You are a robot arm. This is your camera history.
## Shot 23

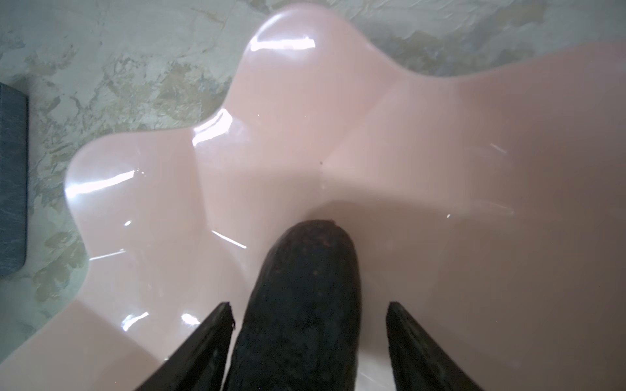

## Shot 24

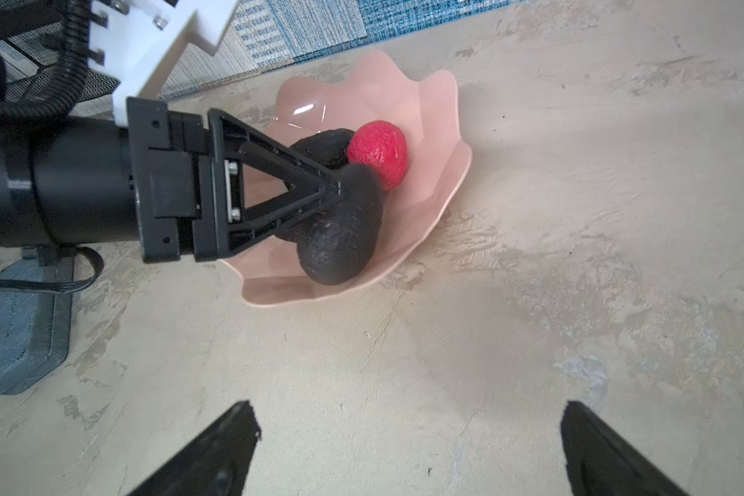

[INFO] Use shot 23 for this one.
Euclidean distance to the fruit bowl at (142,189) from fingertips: 90 millimetres.
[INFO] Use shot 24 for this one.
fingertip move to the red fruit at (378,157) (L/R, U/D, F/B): Left 23 millimetres / up 30 millimetres / forward 211 millimetres.
